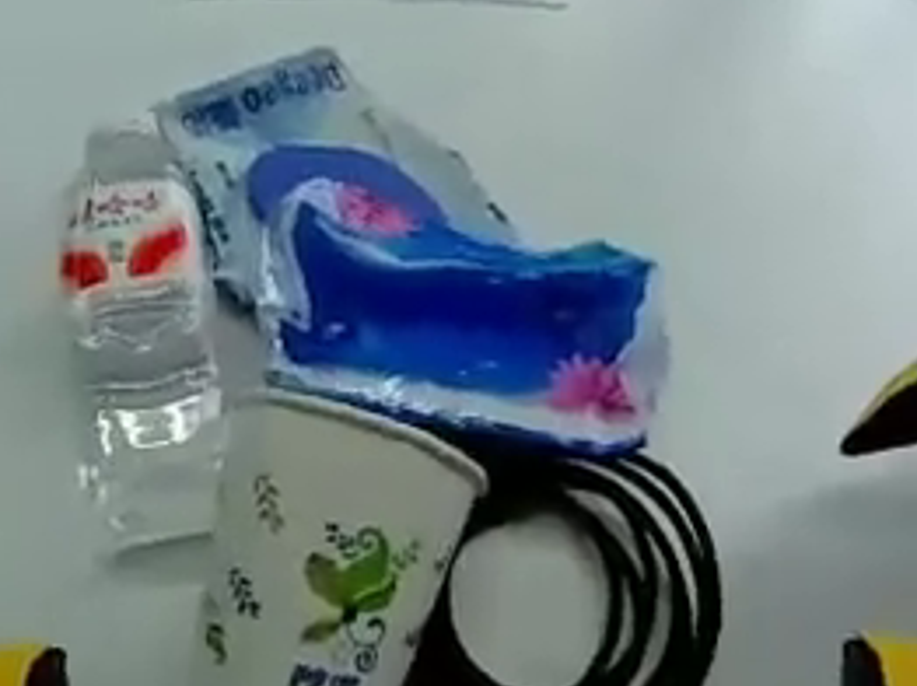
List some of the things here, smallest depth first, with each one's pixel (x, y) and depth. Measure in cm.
- clear plastic bottle: [134, 274], 21.4 cm
- blue tissue pack: [376, 271], 25.3 cm
- light blue plastic packet: [218, 131], 33.1 cm

